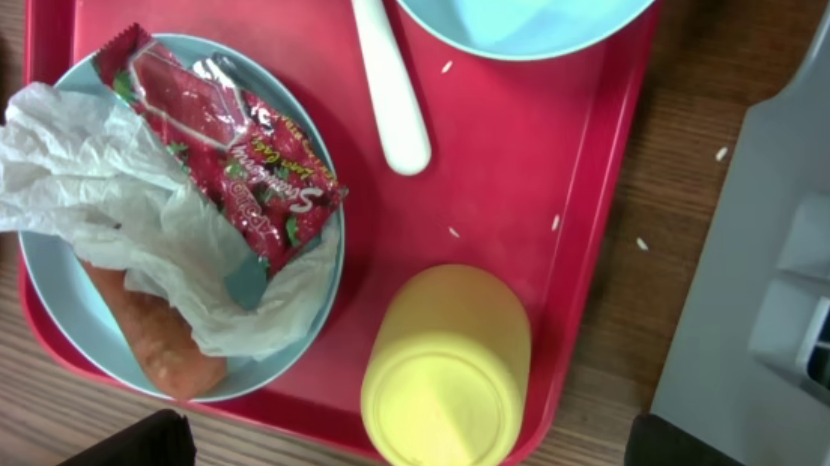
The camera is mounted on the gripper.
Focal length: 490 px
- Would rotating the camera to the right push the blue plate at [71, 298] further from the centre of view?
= yes
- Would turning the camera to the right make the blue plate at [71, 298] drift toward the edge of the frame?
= yes
